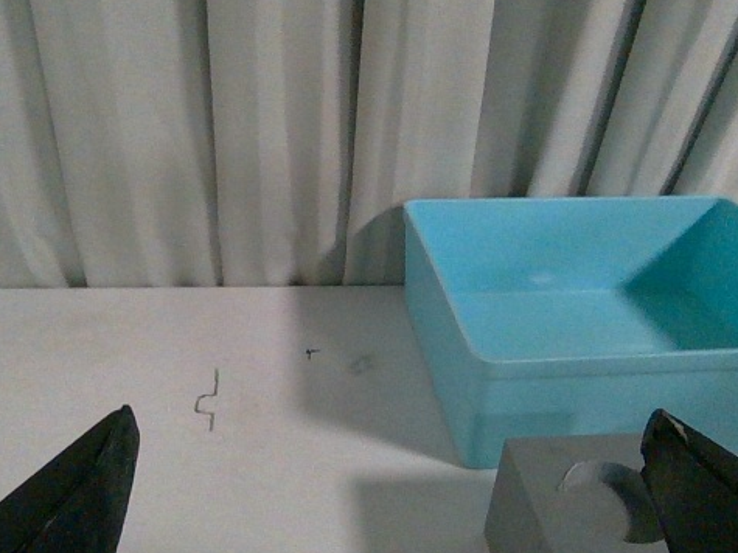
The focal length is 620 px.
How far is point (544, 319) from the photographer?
1.975 ft

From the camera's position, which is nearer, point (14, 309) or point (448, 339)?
point (448, 339)

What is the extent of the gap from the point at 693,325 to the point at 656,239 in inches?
3.50

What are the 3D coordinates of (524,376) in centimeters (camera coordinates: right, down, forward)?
(9.3, 6.0, 37.8)

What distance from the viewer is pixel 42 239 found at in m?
0.574

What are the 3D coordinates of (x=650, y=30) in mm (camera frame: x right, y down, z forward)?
(230, -202, 526)

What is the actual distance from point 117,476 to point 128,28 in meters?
0.465

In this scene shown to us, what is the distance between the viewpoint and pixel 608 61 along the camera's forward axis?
548 mm

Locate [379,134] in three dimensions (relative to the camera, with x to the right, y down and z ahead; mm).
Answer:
(9, -121, 531)

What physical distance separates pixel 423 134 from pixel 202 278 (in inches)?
10.20

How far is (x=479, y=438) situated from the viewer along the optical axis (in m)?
0.414

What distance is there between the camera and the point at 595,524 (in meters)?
0.303

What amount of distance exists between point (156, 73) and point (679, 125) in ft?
1.515

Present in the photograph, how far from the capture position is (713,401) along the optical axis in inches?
16.37

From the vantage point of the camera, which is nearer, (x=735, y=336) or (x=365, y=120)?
(x=365, y=120)

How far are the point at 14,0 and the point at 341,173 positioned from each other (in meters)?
0.293

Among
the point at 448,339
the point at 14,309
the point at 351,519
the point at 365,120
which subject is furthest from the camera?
the point at 14,309

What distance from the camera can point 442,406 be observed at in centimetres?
47.4

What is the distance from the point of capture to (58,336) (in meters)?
0.537

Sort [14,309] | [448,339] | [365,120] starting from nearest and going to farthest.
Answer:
[448,339]
[365,120]
[14,309]

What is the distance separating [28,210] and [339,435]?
35.6cm

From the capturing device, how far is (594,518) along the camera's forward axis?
12.28 inches

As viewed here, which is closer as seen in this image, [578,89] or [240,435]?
[240,435]
